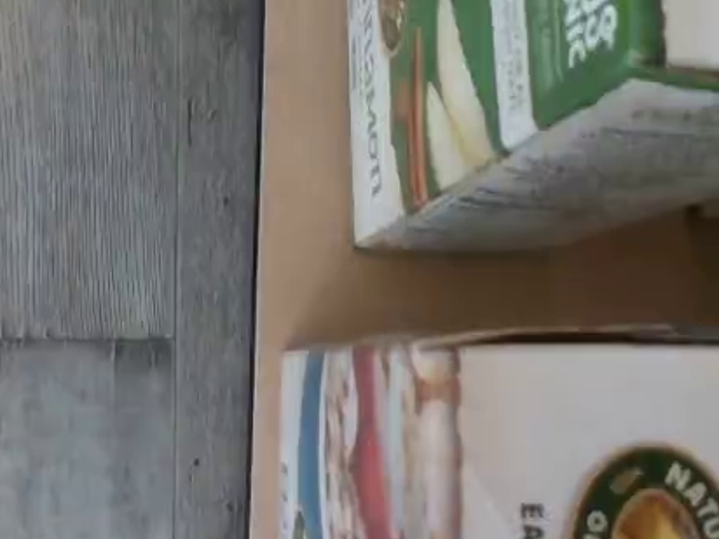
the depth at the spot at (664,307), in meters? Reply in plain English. In camera coordinates, the spot at (664,307) has a depth of 0.337 meters.
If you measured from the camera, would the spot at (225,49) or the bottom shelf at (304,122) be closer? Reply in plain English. Between the bottom shelf at (304,122) and the spot at (225,49), the nearer to the camera turns out to be the bottom shelf at (304,122).
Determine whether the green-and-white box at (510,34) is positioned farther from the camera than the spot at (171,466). no
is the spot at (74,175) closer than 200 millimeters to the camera no
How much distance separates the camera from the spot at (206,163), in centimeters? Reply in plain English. Seen from the camera, the spot at (206,163) lies at a depth of 40.4 centimeters.
